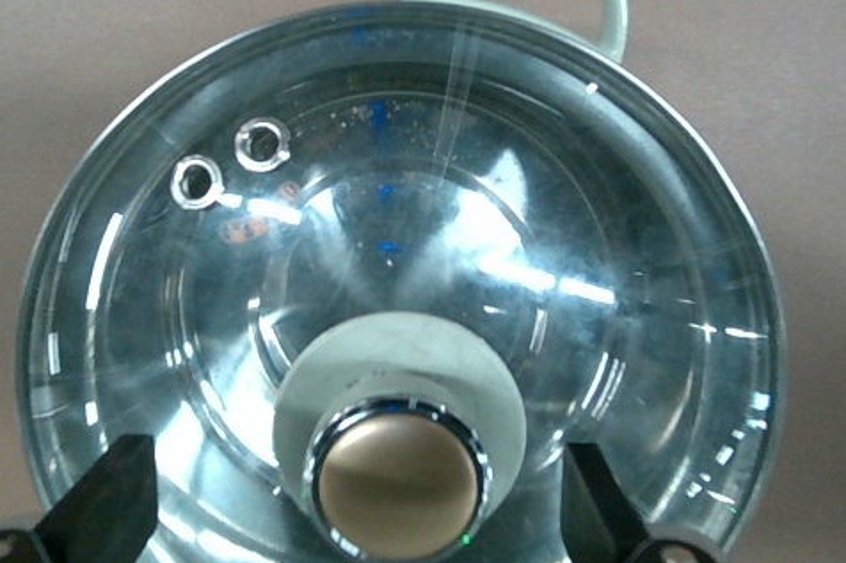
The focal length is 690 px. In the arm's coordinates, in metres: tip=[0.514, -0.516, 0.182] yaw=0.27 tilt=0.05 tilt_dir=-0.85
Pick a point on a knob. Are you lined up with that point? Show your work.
Knob: at (399, 483)
Where the gripper would land: (360, 477)
Offset right in the picture ≈ 0.009 m
Offset up in the picture ≈ 0.000 m
Picture right, in the arm's axes = (cos(yaw), sin(yaw)) = (cos(0.27), sin(0.27)) = (0.964, 0.267)
Picture up, in the arm's axes = (-sin(yaw), cos(yaw)) = (-0.267, 0.964)
Move = offset right × picture right + offset up × picture up = 0.009 × (0.964, 0.267) + 0.000 × (-0.267, 0.964) = (0.009, 0.002) m
Target = tip + move = (0.514, -0.516) + (0.009, 0.002) = (0.523, -0.514) m
Distance to move = √(0.009² + 0.002²) = 0.009 m
Lined up (within 0.02 m)? 0.009 < 0.02, so yes
